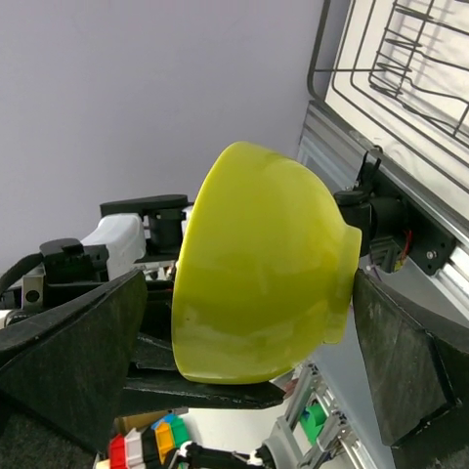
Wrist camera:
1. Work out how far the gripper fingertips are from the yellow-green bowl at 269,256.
21 mm
